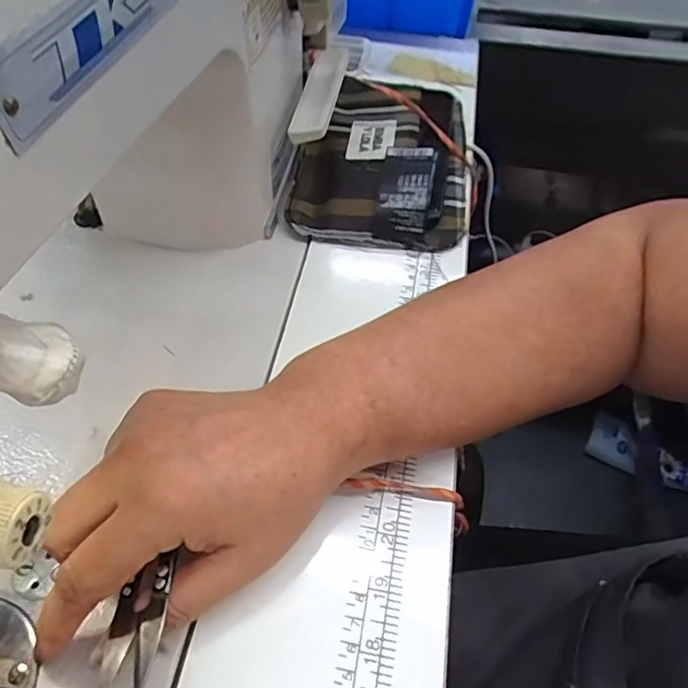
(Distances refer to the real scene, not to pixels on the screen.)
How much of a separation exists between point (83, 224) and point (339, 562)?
0.282 m

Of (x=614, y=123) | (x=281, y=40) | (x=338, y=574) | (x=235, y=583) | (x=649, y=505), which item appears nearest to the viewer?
(x=235, y=583)

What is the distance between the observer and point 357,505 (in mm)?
272

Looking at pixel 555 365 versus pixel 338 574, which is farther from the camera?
pixel 555 365

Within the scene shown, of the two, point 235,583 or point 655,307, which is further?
point 655,307

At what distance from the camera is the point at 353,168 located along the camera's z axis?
41.2 centimetres

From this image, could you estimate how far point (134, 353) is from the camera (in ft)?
1.055

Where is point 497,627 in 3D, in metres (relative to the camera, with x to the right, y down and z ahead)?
(0.109, 0.201, 0.397)

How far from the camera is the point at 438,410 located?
0.848 ft

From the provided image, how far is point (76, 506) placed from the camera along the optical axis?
21.4cm

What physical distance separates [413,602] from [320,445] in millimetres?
82

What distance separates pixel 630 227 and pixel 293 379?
203mm

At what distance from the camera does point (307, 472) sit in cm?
23.2

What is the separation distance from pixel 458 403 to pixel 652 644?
0.189m

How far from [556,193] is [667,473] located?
63.1 centimetres

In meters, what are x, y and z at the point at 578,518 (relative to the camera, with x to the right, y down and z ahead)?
(0.464, 0.345, 1.108)

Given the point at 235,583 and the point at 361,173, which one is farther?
the point at 361,173

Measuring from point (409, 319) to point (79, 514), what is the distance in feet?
0.557

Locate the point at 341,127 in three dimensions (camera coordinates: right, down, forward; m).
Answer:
(-0.002, -0.173, 0.445)

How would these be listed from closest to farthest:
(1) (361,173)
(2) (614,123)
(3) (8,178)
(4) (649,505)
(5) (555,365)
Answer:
(3) (8,178) < (5) (555,365) < (1) (361,173) < (2) (614,123) < (4) (649,505)

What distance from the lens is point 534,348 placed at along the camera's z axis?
0.914ft

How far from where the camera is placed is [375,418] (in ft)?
0.808

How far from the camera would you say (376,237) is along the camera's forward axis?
1.235 ft
